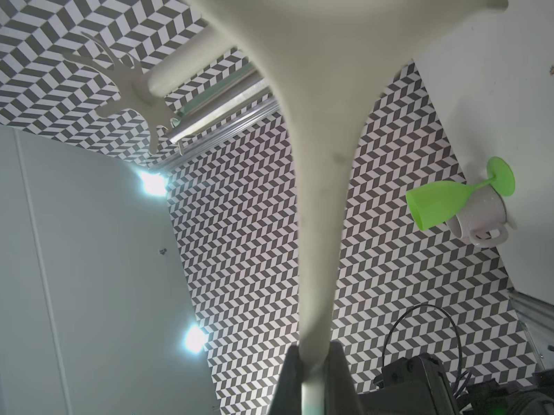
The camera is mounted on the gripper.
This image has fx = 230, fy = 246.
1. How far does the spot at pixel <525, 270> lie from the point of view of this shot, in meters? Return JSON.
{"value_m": 0.422}
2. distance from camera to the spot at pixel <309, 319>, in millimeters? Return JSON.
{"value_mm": 71}
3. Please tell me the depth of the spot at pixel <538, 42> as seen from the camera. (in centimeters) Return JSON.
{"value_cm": 24.7}
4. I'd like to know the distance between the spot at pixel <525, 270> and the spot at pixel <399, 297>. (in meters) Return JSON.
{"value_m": 0.265}
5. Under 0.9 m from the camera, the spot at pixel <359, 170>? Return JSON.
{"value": true}
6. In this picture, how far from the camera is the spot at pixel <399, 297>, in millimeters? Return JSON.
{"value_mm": 592}
